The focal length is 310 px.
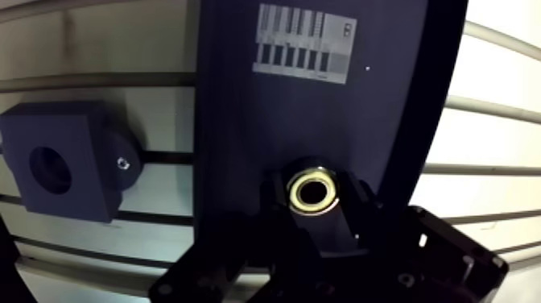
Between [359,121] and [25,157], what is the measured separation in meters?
0.208

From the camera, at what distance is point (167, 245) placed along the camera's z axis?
0.222 metres

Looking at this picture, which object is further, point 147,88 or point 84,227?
point 84,227

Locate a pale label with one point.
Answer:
(303, 54)

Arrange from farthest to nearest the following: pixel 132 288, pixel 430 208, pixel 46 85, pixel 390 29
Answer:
pixel 132 288, pixel 430 208, pixel 46 85, pixel 390 29

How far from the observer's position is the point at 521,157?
0.623ft

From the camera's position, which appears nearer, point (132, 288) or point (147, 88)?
point (147, 88)

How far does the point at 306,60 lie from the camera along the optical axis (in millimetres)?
153

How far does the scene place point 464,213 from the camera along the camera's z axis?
21.4 cm

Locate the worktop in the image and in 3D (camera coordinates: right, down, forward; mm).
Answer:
(500, 121), at (178, -25, 176)

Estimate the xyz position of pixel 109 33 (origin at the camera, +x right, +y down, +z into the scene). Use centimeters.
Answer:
(-8.3, -6.8, 14.8)

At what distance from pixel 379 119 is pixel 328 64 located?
45mm

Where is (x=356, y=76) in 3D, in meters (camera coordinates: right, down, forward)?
(0.052, -0.042, 0.157)

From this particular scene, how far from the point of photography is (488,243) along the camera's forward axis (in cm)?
23.6

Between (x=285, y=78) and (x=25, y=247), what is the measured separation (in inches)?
11.36

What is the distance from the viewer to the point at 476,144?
18.4cm

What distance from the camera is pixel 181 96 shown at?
0.168m

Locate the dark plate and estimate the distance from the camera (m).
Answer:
[233,121], 0.169 m

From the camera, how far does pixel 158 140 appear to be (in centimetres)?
18.1

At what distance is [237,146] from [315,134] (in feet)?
0.149
